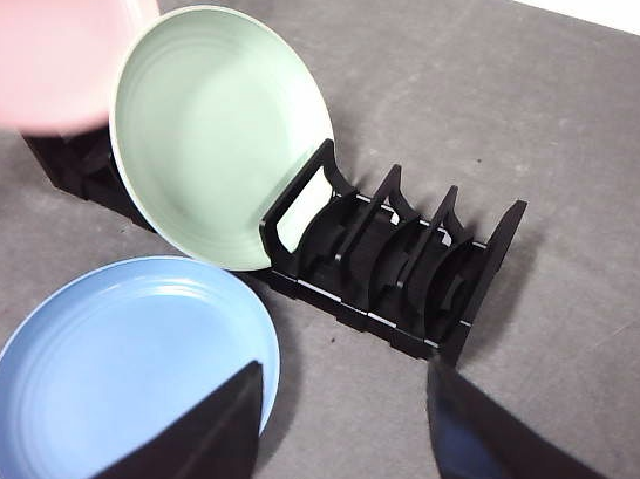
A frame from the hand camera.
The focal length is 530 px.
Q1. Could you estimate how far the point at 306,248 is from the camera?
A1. 42.7cm

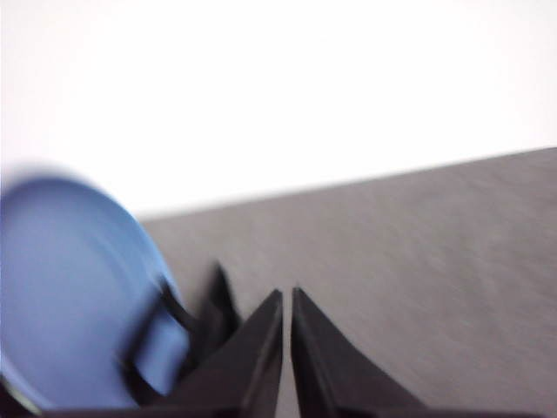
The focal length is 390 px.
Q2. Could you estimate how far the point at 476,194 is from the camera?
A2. 58.4cm

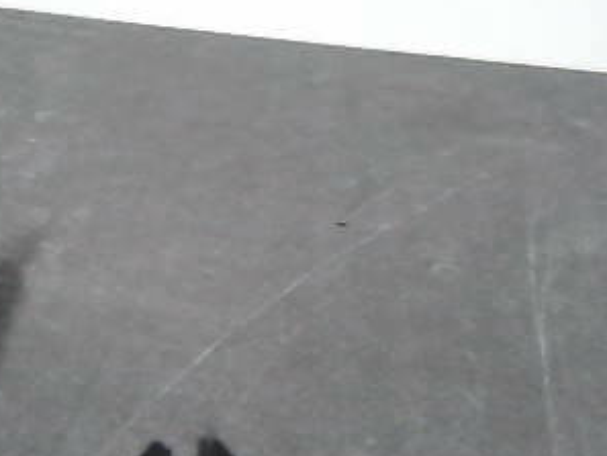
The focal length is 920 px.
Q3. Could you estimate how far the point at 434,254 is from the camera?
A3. 45.7cm

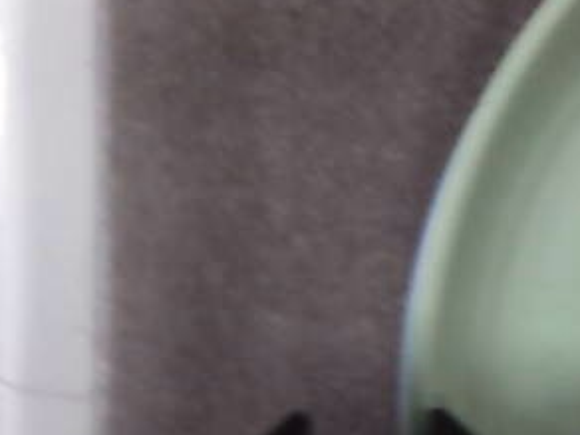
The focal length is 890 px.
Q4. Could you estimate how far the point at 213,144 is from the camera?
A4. 17.6cm

